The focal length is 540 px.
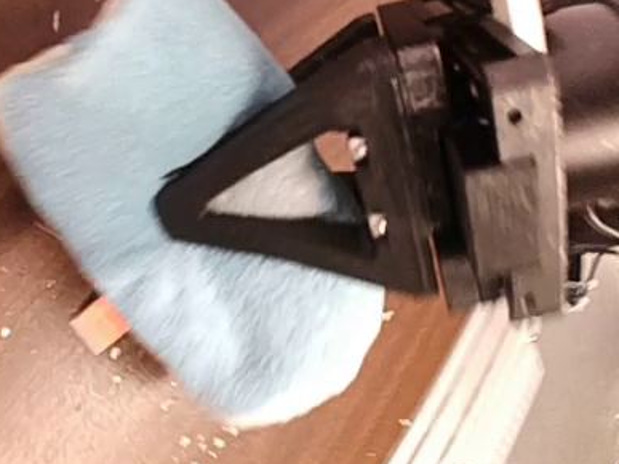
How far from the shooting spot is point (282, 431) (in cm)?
24.1

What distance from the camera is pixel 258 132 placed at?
134mm

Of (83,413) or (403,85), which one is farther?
(83,413)

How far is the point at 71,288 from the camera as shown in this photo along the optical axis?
0.18m

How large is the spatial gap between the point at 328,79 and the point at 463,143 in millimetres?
35

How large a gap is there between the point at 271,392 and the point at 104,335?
68 mm

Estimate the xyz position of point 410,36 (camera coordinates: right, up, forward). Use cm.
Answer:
(2.4, 4.6, 12.0)

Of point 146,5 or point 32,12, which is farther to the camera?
point 32,12

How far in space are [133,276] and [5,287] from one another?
52 millimetres

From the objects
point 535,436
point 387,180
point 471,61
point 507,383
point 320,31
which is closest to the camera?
point 471,61

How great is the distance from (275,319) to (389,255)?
4.1cm

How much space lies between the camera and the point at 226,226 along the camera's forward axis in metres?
0.15

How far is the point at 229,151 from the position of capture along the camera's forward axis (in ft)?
0.45

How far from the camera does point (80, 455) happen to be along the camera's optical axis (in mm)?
174

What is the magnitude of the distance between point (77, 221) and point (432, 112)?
98 mm

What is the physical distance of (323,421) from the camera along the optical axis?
259 millimetres

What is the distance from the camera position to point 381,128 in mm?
124

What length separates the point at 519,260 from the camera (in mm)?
112

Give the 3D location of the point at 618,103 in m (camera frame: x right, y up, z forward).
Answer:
(0.077, 0.032, 0.116)

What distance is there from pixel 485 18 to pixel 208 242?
0.315ft

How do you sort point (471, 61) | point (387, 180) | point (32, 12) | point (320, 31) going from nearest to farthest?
point (471, 61) → point (387, 180) → point (32, 12) → point (320, 31)

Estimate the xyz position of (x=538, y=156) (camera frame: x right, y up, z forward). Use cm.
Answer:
(4.5, 1.5, 10.0)

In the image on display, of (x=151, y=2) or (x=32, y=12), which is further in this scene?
(x=32, y=12)
